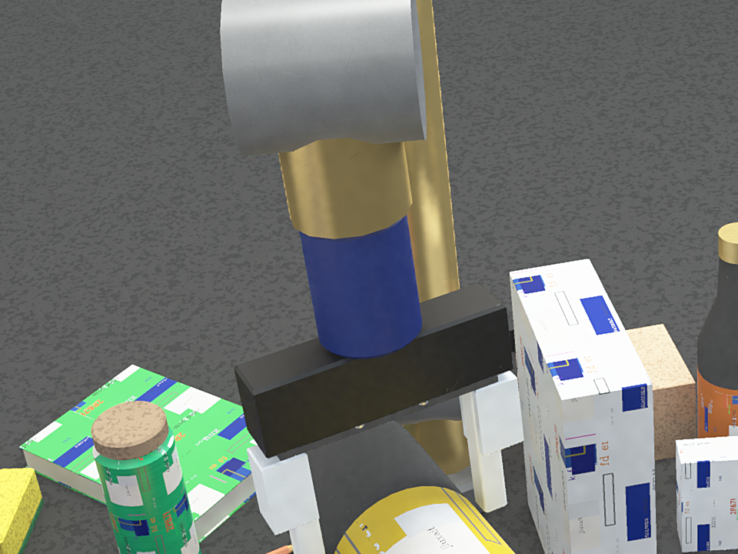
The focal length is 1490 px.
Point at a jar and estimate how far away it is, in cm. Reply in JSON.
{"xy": [143, 481], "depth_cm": 109.2}
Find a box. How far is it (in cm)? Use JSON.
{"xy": [583, 415], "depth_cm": 94.8}
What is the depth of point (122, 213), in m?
1.701
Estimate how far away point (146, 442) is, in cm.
108.1
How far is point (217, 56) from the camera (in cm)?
207.0
